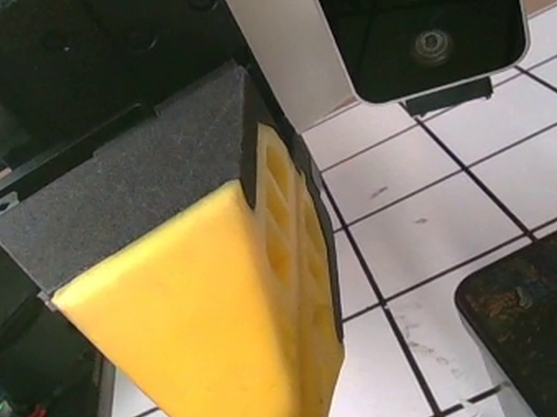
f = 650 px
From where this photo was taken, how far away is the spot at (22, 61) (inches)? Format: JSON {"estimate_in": 5.2}
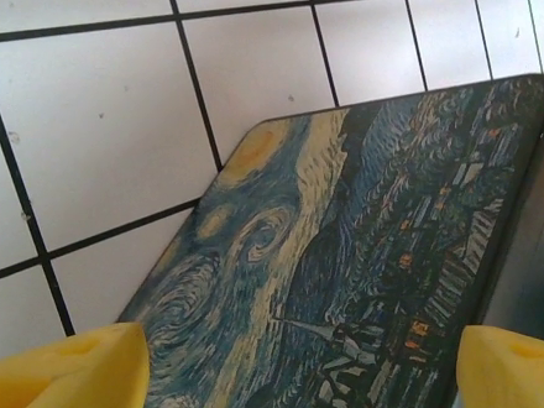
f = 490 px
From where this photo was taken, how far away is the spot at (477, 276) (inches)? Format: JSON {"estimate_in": 4.8}
